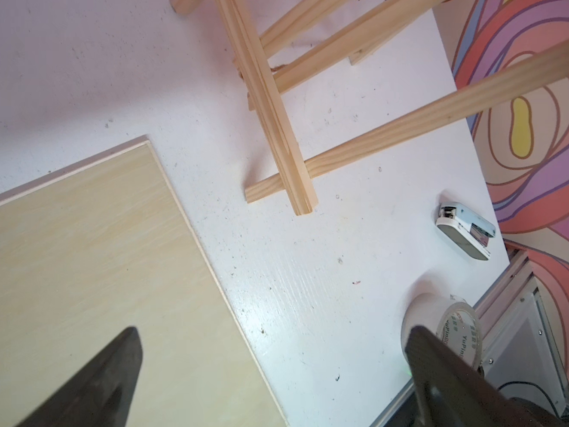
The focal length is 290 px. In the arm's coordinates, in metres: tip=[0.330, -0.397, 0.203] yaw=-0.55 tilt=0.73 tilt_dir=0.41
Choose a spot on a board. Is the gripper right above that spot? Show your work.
Board: pixel (1, 293)
Spot straight below the gripper: (179, 262)
Gap right in the picture ≈ -0.121 m
Gap up in the picture ≈ -0.012 m
Picture right, in the arm's axes = (cos(yaw), sin(yaw)) = (cos(-0.55), sin(-0.55)) = (0.853, -0.523)
Picture up, in the arm's axes = (-sin(yaw), cos(yaw)) = (0.523, 0.853)
Move = gap right · picture right + gap up · picture up = -0.121 · (0.853, -0.523) + (-0.012) · (0.523, 0.853) = (-0.109, 0.053) m
Target = tip + move = (0.330, -0.397) + (-0.109, 0.053) = (0.221, -0.344) m
Distance to move = √((-0.109)² + 0.053²) = 0.121 m
Lined up (within 0.02 m)? 0.121 ≥ 0.02, so no
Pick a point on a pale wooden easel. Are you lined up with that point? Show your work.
Pale wooden easel: pixel (251, 46)
Spot straight below the gripper: (179, 262)
Gap right in the picture ≈ 0.030 m
Gap up in the picture ≈ 0.153 m
Picture right, in the arm's axes = (cos(yaw), sin(yaw)) = (cos(-0.55), sin(-0.55)) = (0.853, -0.523)
Picture up, in the arm's axes = (-sin(yaw), cos(yaw)) = (0.523, 0.853)
Move = gap right · picture right + gap up · picture up = 0.030 · (0.853, -0.523) + 0.153 · (0.523, 0.853) = (0.106, 0.115) m
Target = tip + move = (0.330, -0.397) + (0.106, 0.115) = (0.436, -0.282) m
Distance to move = √(0.106² + 0.115²) = 0.156 m
Lined up (within 0.02 m)? 0.156 ≥ 0.02, so no
